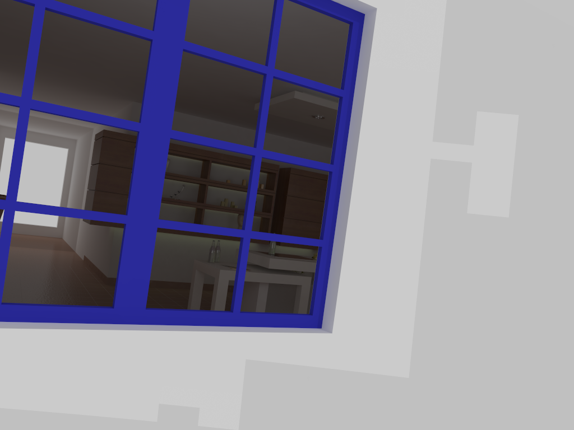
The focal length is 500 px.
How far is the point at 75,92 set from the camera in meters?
6.66

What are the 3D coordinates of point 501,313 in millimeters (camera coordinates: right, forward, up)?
(1157, 2682, -531)

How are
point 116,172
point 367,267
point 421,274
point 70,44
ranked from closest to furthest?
1. point 367,267
2. point 421,274
3. point 70,44
4. point 116,172

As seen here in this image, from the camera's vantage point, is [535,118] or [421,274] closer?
[421,274]

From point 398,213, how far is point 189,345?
1101mm

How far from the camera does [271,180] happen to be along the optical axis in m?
7.53

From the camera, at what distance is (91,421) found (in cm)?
168

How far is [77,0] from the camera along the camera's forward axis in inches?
137

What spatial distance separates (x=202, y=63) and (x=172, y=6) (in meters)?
2.82

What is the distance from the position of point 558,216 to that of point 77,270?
6.71 meters

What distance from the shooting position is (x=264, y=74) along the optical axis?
2039 millimetres

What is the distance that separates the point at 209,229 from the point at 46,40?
3592 millimetres

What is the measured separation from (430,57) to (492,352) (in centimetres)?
157

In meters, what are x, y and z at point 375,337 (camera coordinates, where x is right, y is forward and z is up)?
(0.40, 2.26, -0.56)

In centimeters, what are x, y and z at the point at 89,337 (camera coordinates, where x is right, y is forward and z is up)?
(-66, 167, -41)

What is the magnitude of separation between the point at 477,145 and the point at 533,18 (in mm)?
813

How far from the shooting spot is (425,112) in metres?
2.34

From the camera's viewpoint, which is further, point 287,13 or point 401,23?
point 287,13

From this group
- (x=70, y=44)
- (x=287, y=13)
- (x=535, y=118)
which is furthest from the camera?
(x=70, y=44)

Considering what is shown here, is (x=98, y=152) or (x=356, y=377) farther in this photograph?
(x=98, y=152)

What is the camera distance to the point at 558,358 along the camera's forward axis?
9.70 ft

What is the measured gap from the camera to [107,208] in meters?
6.28

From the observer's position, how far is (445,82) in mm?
2393
